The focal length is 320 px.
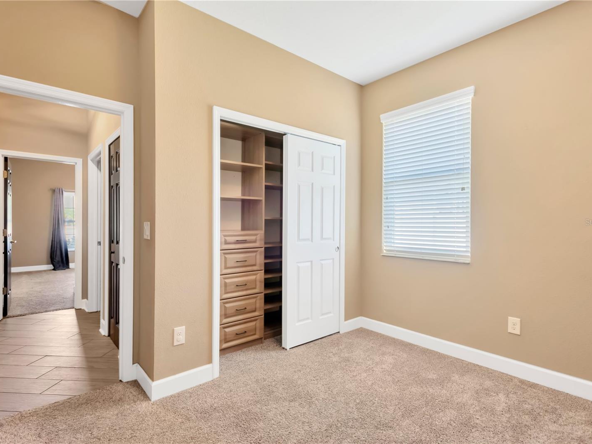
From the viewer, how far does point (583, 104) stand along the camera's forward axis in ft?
7.44

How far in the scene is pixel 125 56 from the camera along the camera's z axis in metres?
2.38

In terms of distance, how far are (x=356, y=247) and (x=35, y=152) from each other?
4.33 metres

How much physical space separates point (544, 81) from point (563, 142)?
0.49m

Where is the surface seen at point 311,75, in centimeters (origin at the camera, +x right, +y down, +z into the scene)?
(15, -147, 321)

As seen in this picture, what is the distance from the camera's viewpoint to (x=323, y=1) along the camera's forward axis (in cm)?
229

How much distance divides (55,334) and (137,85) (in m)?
2.84

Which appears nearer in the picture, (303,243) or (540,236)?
(540,236)

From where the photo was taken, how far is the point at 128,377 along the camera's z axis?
241 centimetres

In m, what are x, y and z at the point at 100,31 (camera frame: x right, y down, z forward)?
(-1.40, -1.36, 2.26)

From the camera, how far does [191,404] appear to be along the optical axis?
2109 mm

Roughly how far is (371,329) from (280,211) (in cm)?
172

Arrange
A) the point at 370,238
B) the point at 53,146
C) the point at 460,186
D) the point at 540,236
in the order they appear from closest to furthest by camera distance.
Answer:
1. the point at 540,236
2. the point at 460,186
3. the point at 370,238
4. the point at 53,146

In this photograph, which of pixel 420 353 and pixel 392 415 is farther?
pixel 420 353

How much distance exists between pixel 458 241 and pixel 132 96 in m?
2.98

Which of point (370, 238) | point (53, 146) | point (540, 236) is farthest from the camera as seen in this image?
point (53, 146)

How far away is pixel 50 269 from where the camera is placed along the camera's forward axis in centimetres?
792

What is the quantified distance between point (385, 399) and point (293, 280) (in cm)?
127

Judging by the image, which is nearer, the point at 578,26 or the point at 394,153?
the point at 578,26

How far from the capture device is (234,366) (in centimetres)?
268

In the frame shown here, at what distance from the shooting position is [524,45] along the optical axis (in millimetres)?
2516

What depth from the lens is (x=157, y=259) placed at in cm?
219

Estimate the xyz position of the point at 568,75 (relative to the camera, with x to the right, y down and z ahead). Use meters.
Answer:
(1.94, -1.04, 2.32)
